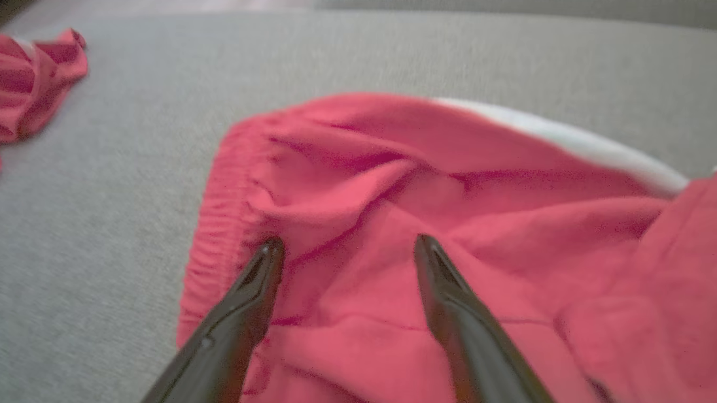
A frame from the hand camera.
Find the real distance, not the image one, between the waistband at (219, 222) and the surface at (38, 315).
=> 4.5 inches.
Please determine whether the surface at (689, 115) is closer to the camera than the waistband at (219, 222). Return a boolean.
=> False
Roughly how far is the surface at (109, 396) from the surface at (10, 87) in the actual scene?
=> 9.1 inches.
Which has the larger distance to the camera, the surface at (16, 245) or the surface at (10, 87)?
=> The surface at (10, 87).
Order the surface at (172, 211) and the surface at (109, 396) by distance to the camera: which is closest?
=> The surface at (109, 396).
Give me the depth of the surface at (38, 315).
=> 5.3 inches.
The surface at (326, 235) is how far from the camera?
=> 4.4 inches.
